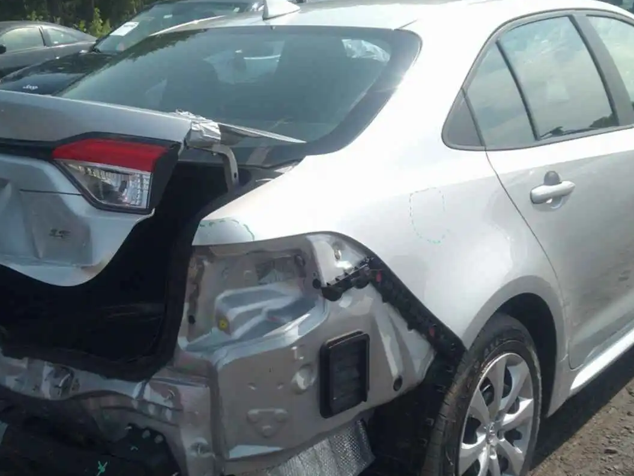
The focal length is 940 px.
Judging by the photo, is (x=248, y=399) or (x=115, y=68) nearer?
(x=248, y=399)

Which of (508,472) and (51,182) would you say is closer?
(51,182)

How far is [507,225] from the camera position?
10.1 ft

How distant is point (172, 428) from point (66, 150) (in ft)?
2.57

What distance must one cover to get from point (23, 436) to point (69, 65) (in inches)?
303

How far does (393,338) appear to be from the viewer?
2628mm

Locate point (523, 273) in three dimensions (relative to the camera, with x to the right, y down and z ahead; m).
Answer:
(0.67, 0.12, 3.09)

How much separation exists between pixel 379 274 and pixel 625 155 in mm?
1710

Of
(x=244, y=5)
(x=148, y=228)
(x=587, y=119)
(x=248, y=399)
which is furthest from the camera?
(x=244, y=5)

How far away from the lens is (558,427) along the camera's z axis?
13.4 ft

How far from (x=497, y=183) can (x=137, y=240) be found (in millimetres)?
1209

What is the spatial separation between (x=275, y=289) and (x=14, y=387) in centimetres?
93

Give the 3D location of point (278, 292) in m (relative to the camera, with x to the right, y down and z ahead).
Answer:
(-0.10, 0.14, 2.44)

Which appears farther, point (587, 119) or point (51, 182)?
point (587, 119)

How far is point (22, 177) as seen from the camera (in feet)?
8.35

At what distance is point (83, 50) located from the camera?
14.1 metres

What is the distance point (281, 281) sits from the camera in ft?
8.03

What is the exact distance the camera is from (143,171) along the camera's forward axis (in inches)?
94.0

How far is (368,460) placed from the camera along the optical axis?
2.78 m

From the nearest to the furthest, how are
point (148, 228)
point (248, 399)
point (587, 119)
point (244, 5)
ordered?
point (248, 399), point (148, 228), point (587, 119), point (244, 5)

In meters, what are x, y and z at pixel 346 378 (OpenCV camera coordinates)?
(0.08, 0.38, 2.51)

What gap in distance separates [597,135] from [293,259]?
182 centimetres

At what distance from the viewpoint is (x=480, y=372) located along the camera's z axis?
9.74 feet
